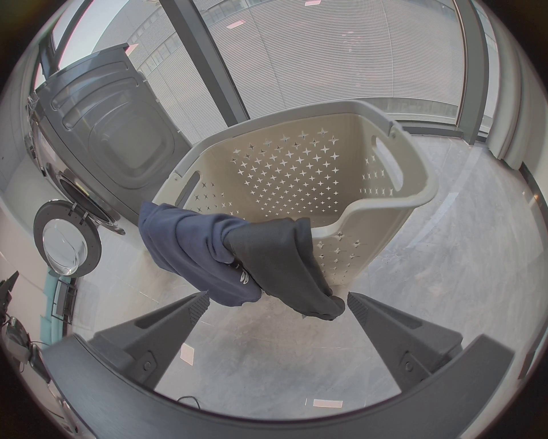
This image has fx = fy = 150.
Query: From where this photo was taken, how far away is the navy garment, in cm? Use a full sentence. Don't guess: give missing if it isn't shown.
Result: The camera is separated from the navy garment by 15.5 cm.
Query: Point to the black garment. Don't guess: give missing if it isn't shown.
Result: (x=286, y=263)
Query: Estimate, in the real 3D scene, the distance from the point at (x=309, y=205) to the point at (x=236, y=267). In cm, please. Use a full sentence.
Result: The vector from the point at (x=309, y=205) to the point at (x=236, y=267) has a length of 33.8 cm.
